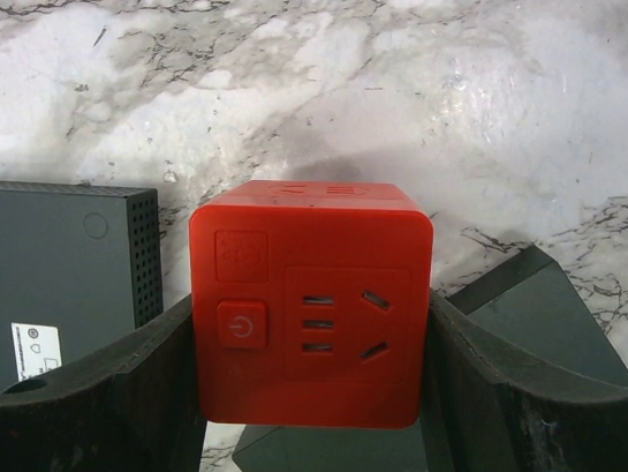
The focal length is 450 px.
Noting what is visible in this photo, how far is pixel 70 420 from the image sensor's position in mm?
64

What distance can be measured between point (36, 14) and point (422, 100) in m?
0.165

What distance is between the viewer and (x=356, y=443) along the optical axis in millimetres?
188

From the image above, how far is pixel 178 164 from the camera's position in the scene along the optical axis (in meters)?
0.199

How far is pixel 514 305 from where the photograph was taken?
0.547 ft

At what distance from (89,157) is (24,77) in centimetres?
4.3

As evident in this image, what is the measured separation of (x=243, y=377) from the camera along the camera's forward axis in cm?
11.5

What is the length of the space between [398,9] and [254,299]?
5.09 inches

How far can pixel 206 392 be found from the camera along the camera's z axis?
11.7 centimetres

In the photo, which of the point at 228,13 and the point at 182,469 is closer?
the point at 182,469

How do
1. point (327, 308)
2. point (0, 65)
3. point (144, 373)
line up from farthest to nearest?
point (0, 65), point (327, 308), point (144, 373)

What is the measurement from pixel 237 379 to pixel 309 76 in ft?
0.403

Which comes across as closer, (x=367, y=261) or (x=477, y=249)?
(x=367, y=261)

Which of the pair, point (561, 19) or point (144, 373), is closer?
point (144, 373)

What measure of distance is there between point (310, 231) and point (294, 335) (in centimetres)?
2.7

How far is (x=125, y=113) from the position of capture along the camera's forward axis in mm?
198

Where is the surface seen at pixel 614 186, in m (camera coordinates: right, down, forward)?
(0.121, -0.020, 0.175)

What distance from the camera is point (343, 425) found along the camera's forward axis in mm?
117

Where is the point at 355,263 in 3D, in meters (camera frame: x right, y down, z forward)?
(0.010, 0.007, 0.107)

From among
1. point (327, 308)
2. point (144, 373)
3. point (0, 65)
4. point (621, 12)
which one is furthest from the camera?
point (0, 65)

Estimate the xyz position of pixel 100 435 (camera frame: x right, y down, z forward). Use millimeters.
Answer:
(-33, 31, 71)

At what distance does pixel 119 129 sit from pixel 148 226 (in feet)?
0.145

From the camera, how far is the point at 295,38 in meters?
0.181
